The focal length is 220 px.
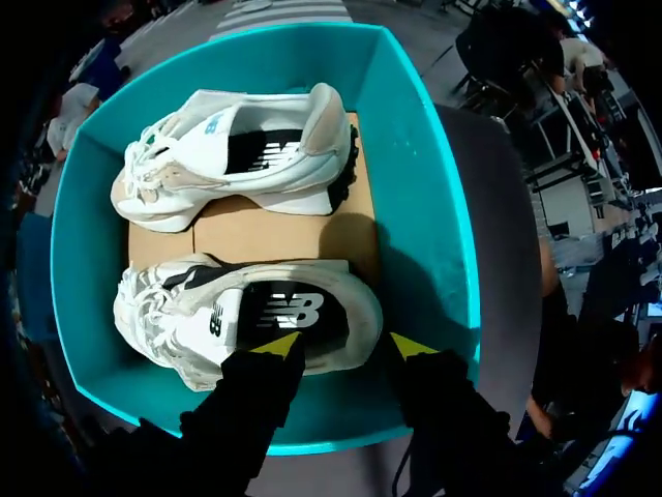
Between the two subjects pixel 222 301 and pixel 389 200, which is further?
pixel 389 200

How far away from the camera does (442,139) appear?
0.338 ft

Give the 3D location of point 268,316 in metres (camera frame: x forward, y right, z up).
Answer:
(0.168, -0.064, -0.051)

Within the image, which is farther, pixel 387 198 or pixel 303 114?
pixel 387 198

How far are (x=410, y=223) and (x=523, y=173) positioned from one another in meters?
0.344

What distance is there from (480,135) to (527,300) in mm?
291

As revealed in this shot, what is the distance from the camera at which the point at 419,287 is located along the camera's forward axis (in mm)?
154

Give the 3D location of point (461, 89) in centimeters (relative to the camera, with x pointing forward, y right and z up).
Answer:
(126.3, 99.4, 141.3)

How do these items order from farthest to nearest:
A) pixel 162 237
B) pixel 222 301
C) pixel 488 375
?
pixel 488 375
pixel 162 237
pixel 222 301

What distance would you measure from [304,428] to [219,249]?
192 millimetres

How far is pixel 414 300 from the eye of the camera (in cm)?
16.5

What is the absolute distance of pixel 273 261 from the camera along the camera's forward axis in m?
0.217

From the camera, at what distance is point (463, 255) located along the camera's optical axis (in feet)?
0.329

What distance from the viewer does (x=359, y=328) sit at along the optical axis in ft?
0.349

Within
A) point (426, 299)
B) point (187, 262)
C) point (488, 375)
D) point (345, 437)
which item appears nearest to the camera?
point (345, 437)

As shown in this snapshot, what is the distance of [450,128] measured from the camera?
0.268 m

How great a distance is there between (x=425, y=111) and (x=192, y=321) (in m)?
0.196

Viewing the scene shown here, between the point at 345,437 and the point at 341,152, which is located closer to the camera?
the point at 345,437

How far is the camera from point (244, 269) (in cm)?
12.4

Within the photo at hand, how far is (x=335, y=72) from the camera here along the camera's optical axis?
0.166 meters

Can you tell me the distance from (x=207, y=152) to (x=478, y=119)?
0.410 m

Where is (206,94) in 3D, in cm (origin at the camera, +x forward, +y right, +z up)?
(10.4, -10.4, 11.9)

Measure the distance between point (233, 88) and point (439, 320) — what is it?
27.9 centimetres
